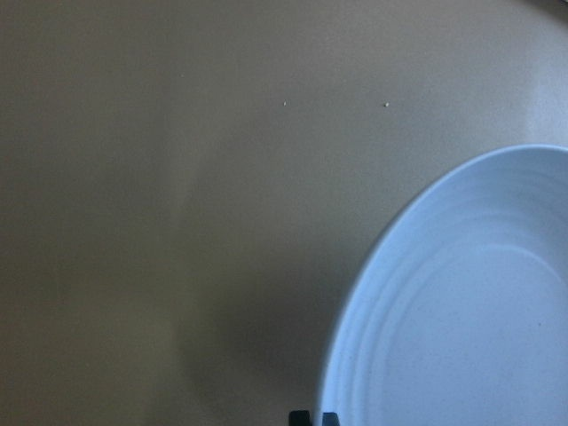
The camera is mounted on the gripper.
Along the viewing direction, how far away is pixel (x=378, y=116)?
A. 0.16m
B. 0.24m
C. 0.38m
D. 0.10m
-> B
farther from camera: pixel (x=16, y=177) than pixel (x=553, y=53)?
A. Yes
B. No
-> B
Distance between pixel (x=427, y=105) and pixel (x=378, y=116) please
A. 0.02m
B. 0.04m
C. 0.01m
D. 0.07m
-> B
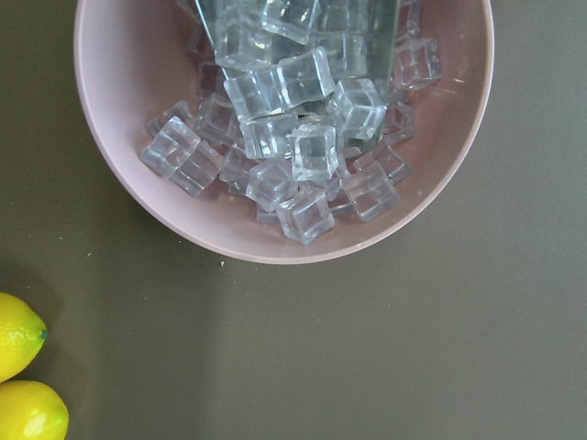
Along the viewing direction, how far away is pixel (x=568, y=398)?
A. 0.34m
B. 1.58m
C. 0.16m
D. 0.73m
-> A
farther from camera: pixel (x=45, y=16) than pixel (x=130, y=93)?
A. Yes
B. No
-> A
Distance between pixel (x=35, y=210) and pixel (x=120, y=344) please
A. 0.89m
B. 0.24m
C. 0.12m
D. 0.46m
-> C
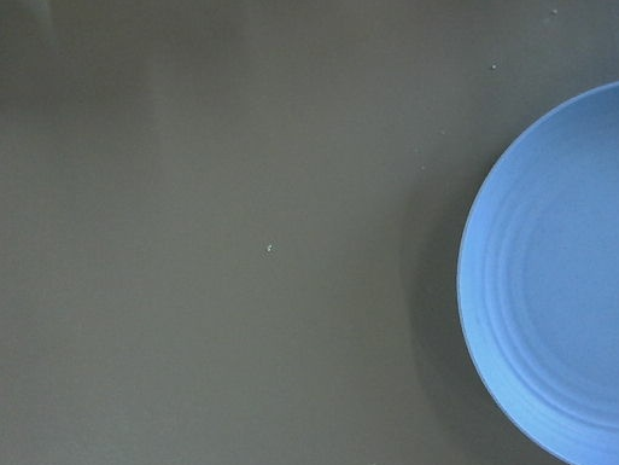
Along the viewing direction, how far away is pixel (x=548, y=283)?
A. 1.17m
B. 2.21m
C. 0.33m
D. 0.62m
-> C
Distance between pixel (x=31, y=5) and pixel (x=345, y=175) please
A. 0.14m
B. 0.22m
C. 0.52m
D. 0.34m
-> B
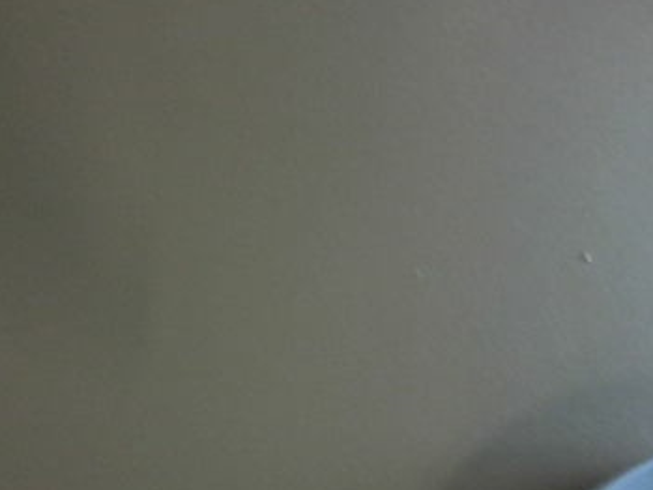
Along the viewing direction, how far away is pixel (x=163, y=12)?
A. 0.26m
B. 0.46m
-> A
Distance between pixel (x=435, y=23) and pixel (x=68, y=311) please
A. 0.25m
B. 0.15m
C. 0.41m
D. 0.09m
-> B
